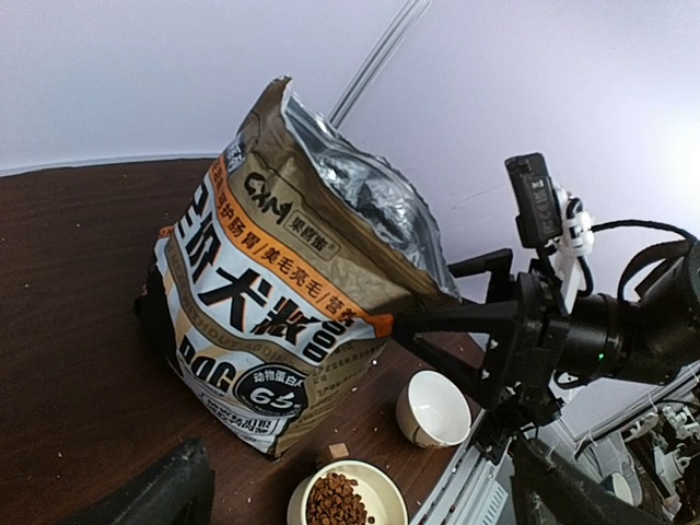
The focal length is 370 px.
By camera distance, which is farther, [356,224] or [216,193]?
[216,193]

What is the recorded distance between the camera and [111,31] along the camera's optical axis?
14.17 inches

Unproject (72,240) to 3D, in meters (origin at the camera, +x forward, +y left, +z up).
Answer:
(0.385, 0.378, 0.044)

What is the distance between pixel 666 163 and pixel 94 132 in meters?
1.037

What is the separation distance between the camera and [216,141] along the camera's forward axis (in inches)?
27.25

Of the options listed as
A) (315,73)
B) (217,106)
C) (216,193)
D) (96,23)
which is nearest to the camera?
(216,193)

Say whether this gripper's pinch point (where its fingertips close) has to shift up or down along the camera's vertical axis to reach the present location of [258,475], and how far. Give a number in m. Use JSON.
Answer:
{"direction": "down", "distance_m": 0.162}

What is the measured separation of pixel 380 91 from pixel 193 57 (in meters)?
0.474

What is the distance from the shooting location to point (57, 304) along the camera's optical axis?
0.323 m

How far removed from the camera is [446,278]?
0.250 m

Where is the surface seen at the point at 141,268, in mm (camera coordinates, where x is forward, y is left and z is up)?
(429, 286, 7)

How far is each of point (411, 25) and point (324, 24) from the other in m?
0.242

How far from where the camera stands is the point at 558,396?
1.743 feet

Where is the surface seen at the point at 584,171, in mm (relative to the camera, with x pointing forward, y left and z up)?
(630, -455, 207)

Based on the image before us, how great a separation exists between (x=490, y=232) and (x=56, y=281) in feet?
2.584

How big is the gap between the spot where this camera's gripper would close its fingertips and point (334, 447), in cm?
31.0

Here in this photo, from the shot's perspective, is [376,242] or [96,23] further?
[96,23]

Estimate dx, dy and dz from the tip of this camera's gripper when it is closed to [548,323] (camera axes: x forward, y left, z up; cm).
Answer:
(8.8, -10.2, 2.6)

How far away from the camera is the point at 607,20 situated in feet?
1.672

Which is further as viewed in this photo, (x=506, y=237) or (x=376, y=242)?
(x=506, y=237)

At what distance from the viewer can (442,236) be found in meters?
0.833

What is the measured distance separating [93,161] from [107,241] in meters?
0.189

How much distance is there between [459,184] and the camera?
78.4 centimetres

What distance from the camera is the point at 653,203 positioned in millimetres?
563

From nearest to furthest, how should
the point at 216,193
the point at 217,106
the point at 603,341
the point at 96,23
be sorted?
1. the point at 603,341
2. the point at 216,193
3. the point at 96,23
4. the point at 217,106

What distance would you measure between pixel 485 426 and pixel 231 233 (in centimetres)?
55.8

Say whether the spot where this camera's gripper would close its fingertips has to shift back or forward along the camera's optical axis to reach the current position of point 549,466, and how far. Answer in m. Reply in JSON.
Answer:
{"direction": "back", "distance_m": 0.019}
